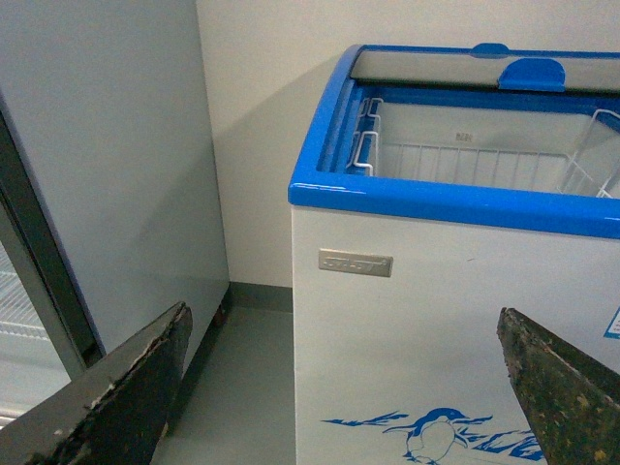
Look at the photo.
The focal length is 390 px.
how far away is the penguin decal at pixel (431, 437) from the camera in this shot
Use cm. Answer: 49.6cm
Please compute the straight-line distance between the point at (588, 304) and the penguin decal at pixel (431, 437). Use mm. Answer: 265mm
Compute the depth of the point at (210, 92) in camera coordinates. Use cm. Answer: 88.4cm
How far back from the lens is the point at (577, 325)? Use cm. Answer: 36.2cm
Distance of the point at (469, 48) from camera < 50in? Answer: yes
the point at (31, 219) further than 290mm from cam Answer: yes
